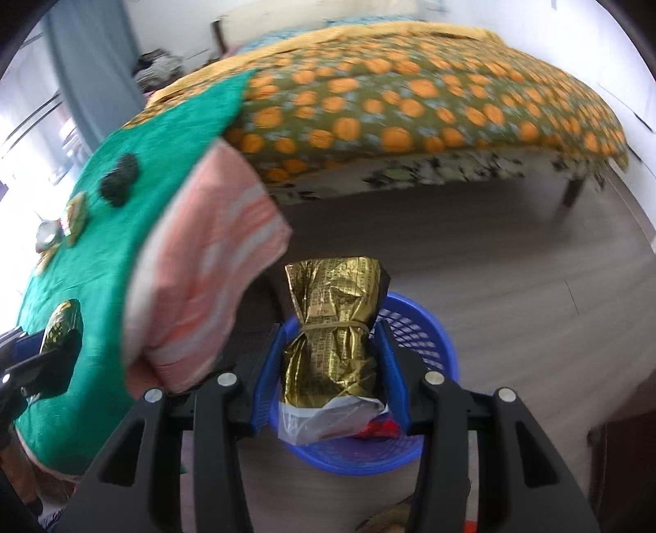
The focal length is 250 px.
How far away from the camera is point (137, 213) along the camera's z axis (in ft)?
0.652

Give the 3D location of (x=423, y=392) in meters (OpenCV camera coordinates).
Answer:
(0.031, 0.039, 0.071)

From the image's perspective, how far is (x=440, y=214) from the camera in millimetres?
718

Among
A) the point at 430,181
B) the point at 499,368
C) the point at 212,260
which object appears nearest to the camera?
the point at 212,260

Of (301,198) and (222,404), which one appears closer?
(222,404)

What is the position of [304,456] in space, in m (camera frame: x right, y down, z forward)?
(-0.029, 0.222, 0.241)

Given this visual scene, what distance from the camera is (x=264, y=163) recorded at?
43.3 centimetres

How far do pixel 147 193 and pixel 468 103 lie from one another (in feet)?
1.759

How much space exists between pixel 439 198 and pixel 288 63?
62.7cm

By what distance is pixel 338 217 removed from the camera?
0.785 m

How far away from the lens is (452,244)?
65.2 cm

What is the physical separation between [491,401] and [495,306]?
60.1 cm

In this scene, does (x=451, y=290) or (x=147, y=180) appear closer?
(x=147, y=180)

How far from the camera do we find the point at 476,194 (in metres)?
0.734

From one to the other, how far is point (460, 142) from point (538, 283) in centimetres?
47.3

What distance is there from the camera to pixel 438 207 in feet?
2.405

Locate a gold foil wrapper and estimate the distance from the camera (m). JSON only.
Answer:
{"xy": [335, 328], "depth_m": 0.106}

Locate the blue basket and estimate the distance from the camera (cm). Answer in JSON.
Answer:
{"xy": [431, 349], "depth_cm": 33.5}

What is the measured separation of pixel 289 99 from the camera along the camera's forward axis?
39.0 centimetres
